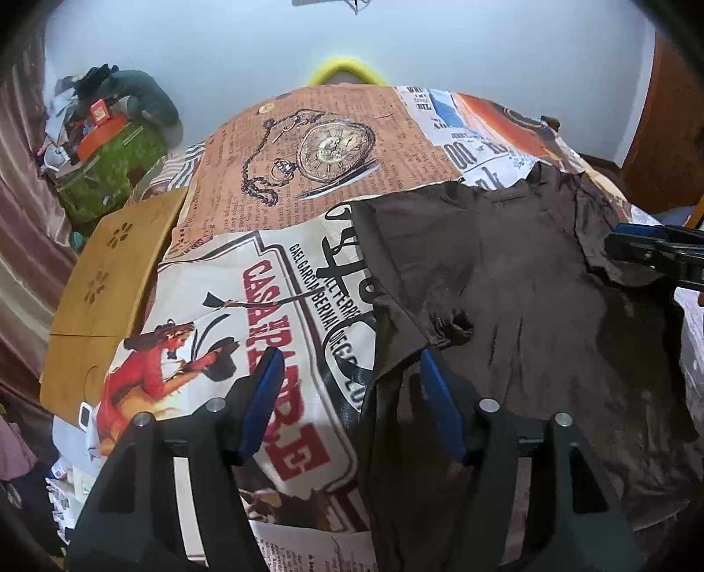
Input: distance camera point (172,467)
(A) 12.1 cm (B) 5.4 cm (C) 8.1 cm
Output: B
Input: Distance from point (165,139) to point (229,207)?
(A) 174.7 cm (B) 124.0 cm
Output: B
Input: Order point (165,139) and point (264,291) by distance to the camera: which is closest?
(A) point (264,291) (B) point (165,139)
Output: A
Input: depth of point (459,312)
(A) 2.7 cm (B) 8.9 cm (C) 4.9 cm (D) 16.4 cm
Output: D
Input: Is the distance from the camera to point (266,385) smaller than the distance from the camera to point (350,412)?
(A) No (B) Yes
Output: B
